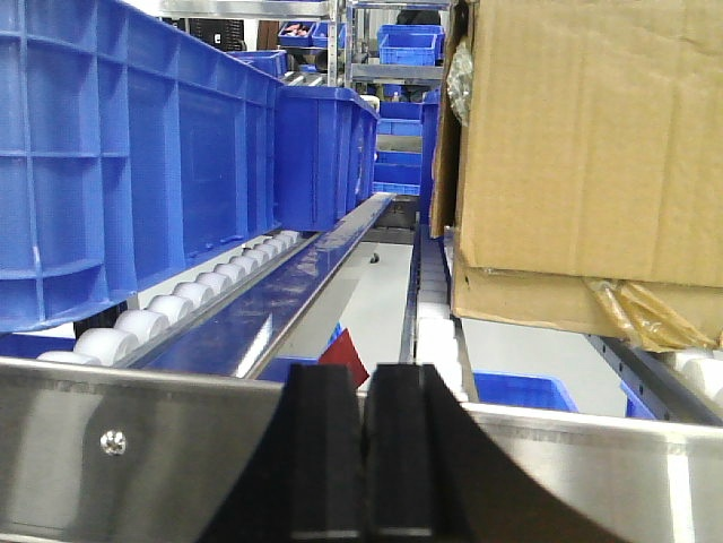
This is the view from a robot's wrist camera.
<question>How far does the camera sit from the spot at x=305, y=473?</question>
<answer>8.0 centimetres.</answer>
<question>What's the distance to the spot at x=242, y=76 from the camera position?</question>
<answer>49.4 centimetres.</answer>
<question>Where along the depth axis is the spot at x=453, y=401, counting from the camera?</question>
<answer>9.8 centimetres.</answer>
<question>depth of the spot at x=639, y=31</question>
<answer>29.6 centimetres.</answer>
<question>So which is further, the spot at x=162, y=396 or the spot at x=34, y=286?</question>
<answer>The spot at x=34, y=286.</answer>
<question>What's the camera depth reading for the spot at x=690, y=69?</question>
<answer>29.4 centimetres.</answer>
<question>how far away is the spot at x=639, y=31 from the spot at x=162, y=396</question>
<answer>29.3 centimetres.</answer>
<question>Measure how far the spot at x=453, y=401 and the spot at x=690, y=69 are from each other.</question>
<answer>28.1 centimetres.</answer>
